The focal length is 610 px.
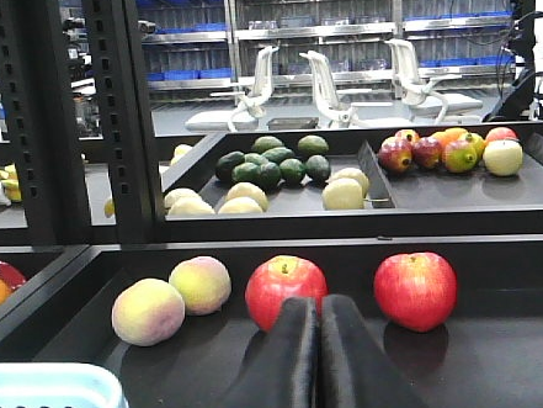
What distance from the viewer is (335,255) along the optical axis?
2.710 feet

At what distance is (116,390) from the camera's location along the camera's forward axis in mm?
388

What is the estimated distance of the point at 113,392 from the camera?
386 mm

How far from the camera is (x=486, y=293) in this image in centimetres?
79.8

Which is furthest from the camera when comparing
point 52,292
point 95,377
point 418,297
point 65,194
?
point 65,194

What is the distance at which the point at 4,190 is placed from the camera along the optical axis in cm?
138.7

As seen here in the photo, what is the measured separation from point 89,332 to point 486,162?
91.7 cm

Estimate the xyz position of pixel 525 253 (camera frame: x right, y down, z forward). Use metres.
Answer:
(0.335, 0.066, 0.790)

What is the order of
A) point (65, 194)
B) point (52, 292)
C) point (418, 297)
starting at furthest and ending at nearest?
point (65, 194)
point (52, 292)
point (418, 297)

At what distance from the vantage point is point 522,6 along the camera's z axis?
7.306ft

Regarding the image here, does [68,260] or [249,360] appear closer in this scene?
[249,360]

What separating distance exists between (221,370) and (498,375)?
0.969ft

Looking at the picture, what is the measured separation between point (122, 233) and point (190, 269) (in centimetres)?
15.7

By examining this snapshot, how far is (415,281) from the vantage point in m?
0.69

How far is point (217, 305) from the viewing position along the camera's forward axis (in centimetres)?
80.3

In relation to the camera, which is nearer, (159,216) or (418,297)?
(418,297)

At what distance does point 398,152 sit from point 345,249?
1.960 feet

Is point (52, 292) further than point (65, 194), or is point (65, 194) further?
point (65, 194)

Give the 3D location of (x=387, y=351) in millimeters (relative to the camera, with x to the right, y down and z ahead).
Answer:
(130, 167, 683)

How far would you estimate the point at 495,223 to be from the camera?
0.90 m

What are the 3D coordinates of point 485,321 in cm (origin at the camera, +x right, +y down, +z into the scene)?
(26.0, 14.3, 73.1)

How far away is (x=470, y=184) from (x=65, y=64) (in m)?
0.82

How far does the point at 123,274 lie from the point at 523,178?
2.882 feet
